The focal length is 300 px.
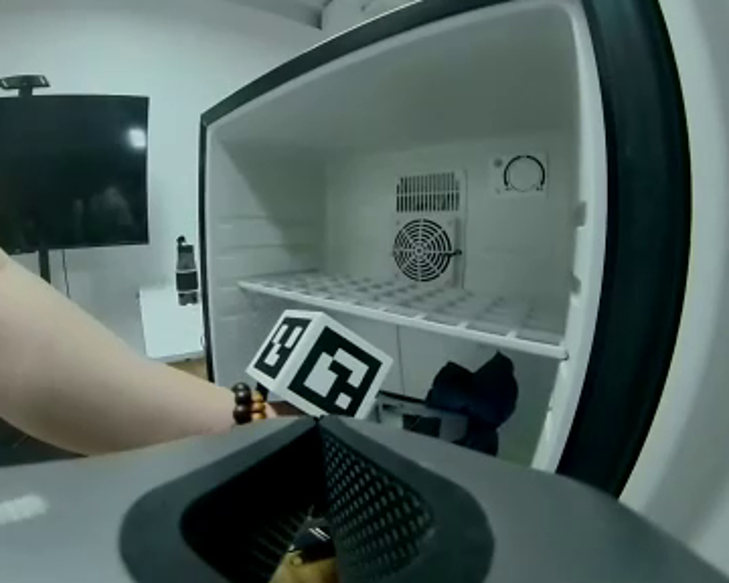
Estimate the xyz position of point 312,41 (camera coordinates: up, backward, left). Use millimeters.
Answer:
(1952, -1922, 352)

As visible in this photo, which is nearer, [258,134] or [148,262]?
[258,134]

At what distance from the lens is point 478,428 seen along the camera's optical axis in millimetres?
275

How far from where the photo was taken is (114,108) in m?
0.97

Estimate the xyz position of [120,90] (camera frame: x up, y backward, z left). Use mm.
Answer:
(1146, -1190, 1366)

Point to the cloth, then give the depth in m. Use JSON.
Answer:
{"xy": [480, 391], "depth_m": 0.285}

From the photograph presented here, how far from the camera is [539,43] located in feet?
0.46

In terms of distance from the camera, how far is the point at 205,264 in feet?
1.13

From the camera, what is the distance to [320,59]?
19.7cm

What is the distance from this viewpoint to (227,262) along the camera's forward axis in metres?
0.36

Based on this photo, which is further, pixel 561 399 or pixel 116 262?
pixel 116 262

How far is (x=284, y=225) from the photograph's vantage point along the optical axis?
16.77 inches

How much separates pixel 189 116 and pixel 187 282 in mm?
1132

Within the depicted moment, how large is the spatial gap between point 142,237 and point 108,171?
1.156ft

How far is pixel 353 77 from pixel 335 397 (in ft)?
0.78

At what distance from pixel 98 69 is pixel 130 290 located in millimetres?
1326

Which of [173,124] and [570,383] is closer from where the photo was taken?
[570,383]

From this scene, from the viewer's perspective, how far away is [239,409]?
0.20m

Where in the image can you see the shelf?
(416, 300)
